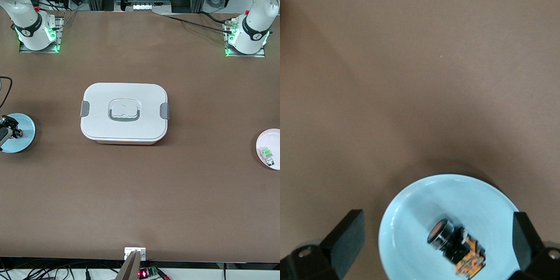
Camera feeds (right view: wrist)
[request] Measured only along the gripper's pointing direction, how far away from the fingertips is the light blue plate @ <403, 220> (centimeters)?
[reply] 14.3 cm
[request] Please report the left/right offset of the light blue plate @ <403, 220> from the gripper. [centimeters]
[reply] left 5.5 cm
